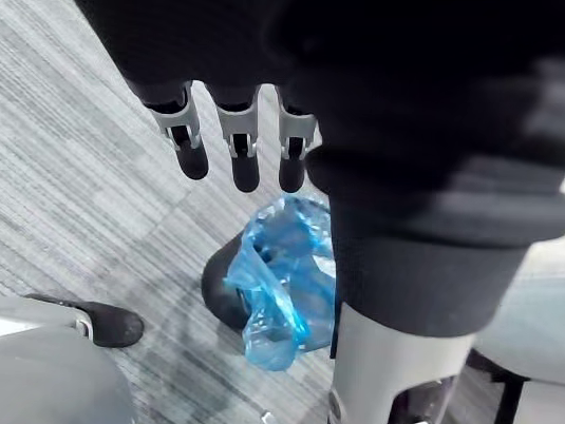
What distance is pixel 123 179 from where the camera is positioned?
602mm

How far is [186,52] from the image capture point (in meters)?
0.081

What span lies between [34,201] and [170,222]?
0.669ft

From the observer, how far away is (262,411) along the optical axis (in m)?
0.609

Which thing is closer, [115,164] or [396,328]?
[396,328]

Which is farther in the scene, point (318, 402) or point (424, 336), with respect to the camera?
point (318, 402)

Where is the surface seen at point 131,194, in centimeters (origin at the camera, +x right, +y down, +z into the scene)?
(-27.4, -3.0, 60.3)

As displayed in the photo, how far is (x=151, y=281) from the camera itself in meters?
0.584

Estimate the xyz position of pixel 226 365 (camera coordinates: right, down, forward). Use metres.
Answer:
(-0.108, 0.295, 0.603)

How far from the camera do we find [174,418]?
1.798 ft

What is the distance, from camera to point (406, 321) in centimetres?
6.9

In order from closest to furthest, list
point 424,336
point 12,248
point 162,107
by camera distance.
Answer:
point 424,336, point 162,107, point 12,248

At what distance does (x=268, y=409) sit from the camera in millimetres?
614

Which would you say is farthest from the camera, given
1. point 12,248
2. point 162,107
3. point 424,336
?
point 12,248

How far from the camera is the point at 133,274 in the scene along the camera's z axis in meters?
0.574

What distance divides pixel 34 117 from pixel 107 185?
0.152m

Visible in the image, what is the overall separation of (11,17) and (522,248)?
2.666ft

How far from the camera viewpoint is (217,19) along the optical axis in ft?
0.227

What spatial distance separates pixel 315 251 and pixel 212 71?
40.7cm

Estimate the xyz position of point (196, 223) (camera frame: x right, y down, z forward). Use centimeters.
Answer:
(-16.8, 2.3, 64.0)

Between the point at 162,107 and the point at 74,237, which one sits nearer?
the point at 162,107

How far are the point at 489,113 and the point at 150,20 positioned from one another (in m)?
0.071

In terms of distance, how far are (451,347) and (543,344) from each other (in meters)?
0.781
